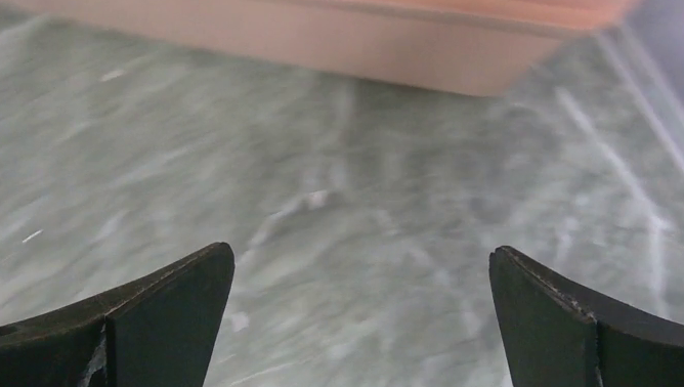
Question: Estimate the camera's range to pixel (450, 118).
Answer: 0.252 meters.

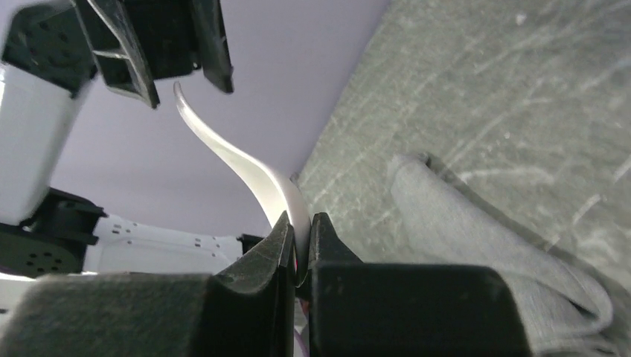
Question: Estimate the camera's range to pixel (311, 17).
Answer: 0.620 meters.

